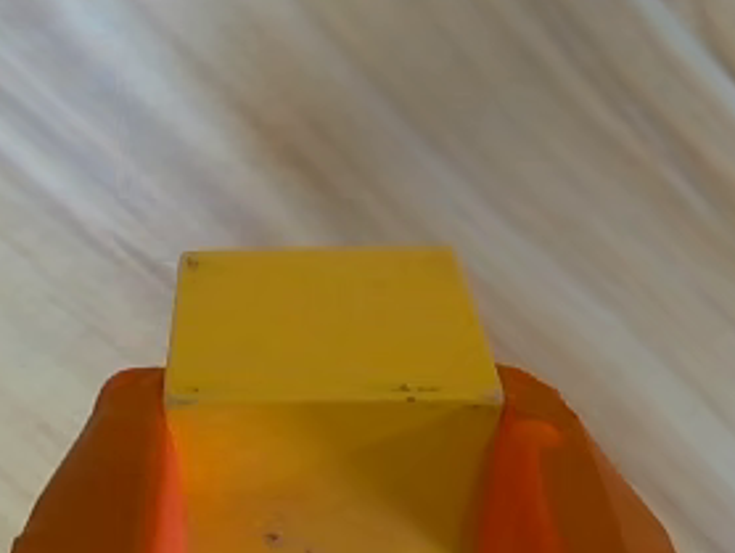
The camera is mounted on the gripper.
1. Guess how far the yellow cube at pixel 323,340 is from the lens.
13.6 cm
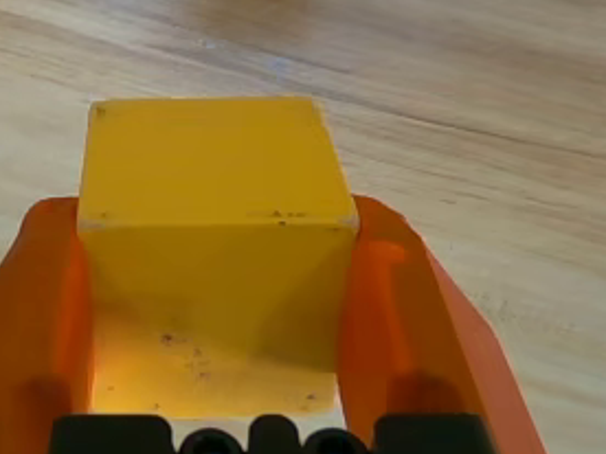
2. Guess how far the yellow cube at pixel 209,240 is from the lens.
12.7 cm
